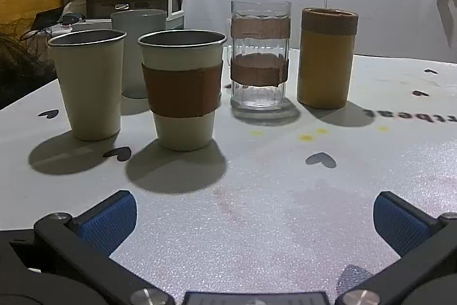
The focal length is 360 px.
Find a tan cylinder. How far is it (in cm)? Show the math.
Position in the image: (329, 31)
Edge pixels: (299, 56), (352, 61)
Apparent size = √((352 - 299)² + (61 - 56)²) = 53 px
Real size ≈ 6.6 cm
Depth = focal length × real size / apparent size = 360 × 6.6 / 53 = 44.8 cm
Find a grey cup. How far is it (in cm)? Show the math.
Position in the image: (139, 22)
Edge pixels: (138, 9), (138, 98)
Apparent size = 98 - 9 = 89 px
Real size ≈ 11.7 cm
Depth = focal length × real size / apparent size = 360 × 11.7 / 89 = 47.3 cm
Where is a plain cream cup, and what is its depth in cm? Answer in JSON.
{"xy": [88, 57], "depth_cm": 30.5}
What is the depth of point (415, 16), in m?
1.241
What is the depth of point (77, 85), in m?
0.314
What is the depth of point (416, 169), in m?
0.310
